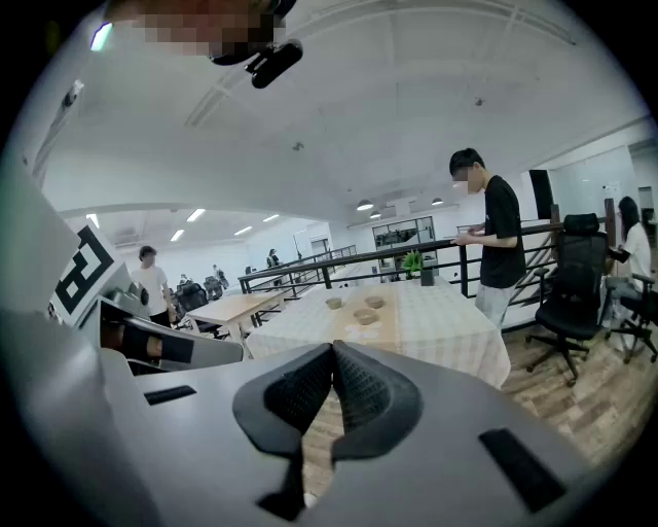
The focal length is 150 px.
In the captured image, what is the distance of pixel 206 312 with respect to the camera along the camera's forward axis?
1539mm

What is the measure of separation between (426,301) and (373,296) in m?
0.328

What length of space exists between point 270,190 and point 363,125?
2.353 m

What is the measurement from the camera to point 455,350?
455mm

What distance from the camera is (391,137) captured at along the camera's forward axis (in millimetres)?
2802

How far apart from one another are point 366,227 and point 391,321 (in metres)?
6.884

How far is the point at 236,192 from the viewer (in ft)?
7.660

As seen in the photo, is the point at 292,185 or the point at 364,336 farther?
the point at 292,185

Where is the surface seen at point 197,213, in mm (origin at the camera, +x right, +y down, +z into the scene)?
(-3849, -1412, 3500)

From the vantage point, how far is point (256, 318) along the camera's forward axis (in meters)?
2.337

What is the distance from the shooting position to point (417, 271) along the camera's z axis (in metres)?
0.992

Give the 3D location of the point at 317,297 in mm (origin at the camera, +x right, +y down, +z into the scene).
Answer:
(-131, 306, 1322)

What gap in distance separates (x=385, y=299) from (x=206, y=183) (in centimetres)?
281.8

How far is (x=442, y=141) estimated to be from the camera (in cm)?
266.2

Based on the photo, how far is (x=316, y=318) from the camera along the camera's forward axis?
929 millimetres

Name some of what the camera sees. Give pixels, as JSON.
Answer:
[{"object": "person", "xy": [501, 242]}]

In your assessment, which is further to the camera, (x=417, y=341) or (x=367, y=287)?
(x=367, y=287)

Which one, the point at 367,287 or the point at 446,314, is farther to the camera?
the point at 367,287
